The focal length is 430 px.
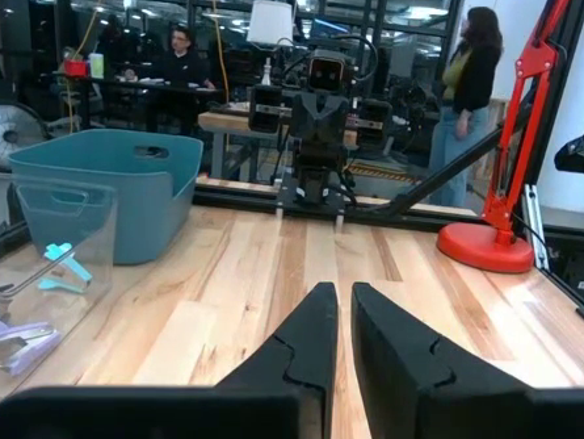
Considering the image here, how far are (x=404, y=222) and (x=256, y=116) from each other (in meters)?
0.342

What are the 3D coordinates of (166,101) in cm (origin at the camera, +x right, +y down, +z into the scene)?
(-129.1, -120.7, 442.5)

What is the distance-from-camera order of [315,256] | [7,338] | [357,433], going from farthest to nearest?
1. [315,256]
2. [7,338]
3. [357,433]

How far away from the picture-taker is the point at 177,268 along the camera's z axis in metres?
0.531

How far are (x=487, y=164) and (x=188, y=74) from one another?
3.810 metres

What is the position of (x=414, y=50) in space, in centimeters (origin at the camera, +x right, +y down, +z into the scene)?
(136.0, -187.4, 469.2)

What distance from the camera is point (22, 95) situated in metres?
4.804

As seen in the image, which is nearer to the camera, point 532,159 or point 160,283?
point 160,283

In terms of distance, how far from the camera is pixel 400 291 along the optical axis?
0.532 meters

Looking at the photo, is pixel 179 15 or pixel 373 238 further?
pixel 179 15

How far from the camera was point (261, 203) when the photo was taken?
2.524ft

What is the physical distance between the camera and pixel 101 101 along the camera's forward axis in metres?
4.495

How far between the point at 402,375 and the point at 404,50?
5163mm

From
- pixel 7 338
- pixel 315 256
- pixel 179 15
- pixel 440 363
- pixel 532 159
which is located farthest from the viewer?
pixel 179 15

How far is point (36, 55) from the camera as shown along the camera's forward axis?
4.729 metres

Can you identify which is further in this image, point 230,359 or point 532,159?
point 532,159

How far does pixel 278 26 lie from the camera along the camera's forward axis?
2.324 meters

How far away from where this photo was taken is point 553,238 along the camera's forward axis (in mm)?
750

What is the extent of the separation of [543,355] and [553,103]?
0.390m

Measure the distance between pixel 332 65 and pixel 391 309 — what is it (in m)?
0.534

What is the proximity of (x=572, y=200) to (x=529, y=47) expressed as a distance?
14.887 ft

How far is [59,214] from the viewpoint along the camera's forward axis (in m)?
0.472

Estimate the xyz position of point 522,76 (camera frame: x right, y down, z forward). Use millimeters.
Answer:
(330, -203, 595)
